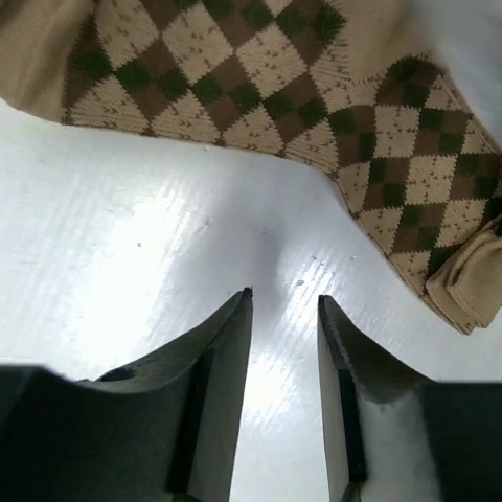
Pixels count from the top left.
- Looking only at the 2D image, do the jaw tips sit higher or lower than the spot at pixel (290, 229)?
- lower
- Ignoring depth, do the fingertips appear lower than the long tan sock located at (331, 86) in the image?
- yes
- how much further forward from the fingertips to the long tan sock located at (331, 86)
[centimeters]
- about 10.0cm
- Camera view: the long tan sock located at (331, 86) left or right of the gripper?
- right
